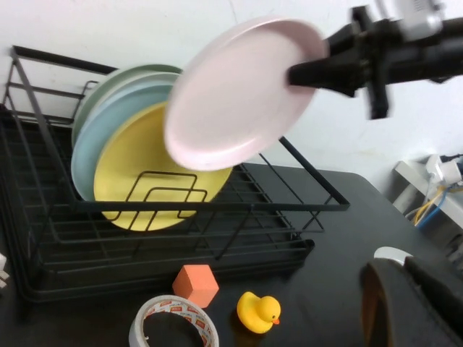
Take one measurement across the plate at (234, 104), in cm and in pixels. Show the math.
True size ~ 19.6 cm
Opposite edges: (175, 160), (310, 25)
Apparent size = sqrt((310 - 175)**2 + (160 - 25)**2) = 191 px
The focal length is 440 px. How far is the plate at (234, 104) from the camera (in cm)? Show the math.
Distance from the camera = focal length * true size / apparent size = 440 * 19.6 / 191 = 45.2 cm
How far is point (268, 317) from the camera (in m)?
0.540
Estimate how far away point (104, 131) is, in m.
0.495
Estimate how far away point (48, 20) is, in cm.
59.0
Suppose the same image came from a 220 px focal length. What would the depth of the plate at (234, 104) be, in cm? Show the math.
Distance from the camera = focal length * true size / apparent size = 220 * 19.6 / 191 = 22.6 cm
